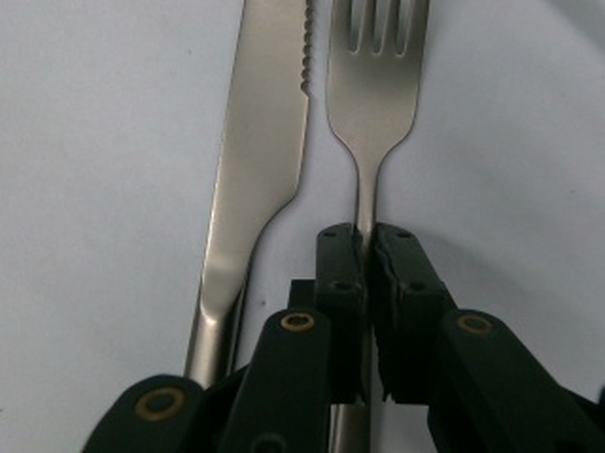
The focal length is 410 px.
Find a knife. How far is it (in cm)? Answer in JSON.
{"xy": [267, 102], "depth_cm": 10.5}
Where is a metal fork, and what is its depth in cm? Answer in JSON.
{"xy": [375, 63], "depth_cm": 10.4}
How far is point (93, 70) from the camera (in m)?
0.107
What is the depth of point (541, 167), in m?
0.106
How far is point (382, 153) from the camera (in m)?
0.106
